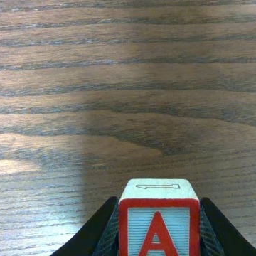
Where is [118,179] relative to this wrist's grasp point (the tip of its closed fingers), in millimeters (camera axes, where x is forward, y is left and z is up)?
(22, 15, 8)

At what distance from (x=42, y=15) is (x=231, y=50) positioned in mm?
96

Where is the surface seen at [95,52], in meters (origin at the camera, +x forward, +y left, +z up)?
(0.117, 0.016, 0.037)

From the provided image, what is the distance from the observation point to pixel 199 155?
112 millimetres

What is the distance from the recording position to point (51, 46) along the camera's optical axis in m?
0.120

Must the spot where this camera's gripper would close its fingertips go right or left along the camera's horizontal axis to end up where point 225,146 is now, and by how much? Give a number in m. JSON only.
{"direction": "right", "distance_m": 0.038}

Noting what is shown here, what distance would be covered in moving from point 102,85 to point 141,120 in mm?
26

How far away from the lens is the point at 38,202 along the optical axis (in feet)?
0.397

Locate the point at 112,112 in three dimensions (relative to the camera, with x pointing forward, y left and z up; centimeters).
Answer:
(11.7, 0.7, 0.8)

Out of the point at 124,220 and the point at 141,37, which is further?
the point at 141,37

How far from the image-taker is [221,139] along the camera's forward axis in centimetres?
11.1

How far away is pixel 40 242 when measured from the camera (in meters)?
0.121

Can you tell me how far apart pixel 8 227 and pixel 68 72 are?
8.3 cm

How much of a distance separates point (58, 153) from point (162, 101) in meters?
0.058

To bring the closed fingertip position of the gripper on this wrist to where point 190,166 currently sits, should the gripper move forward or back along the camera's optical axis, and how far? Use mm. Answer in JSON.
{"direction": "forward", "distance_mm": 18}

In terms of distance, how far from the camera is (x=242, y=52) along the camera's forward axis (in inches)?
4.29

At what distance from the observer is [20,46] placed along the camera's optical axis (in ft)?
0.398

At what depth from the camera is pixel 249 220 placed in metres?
0.109

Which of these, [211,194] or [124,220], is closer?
[124,220]

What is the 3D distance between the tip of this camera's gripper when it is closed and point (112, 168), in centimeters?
3.2

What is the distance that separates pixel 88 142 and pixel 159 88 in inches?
1.74

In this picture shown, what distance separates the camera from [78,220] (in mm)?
119

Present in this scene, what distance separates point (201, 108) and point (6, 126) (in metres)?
0.098

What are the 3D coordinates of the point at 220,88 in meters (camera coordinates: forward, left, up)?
(0.110, -0.046, 0.020)
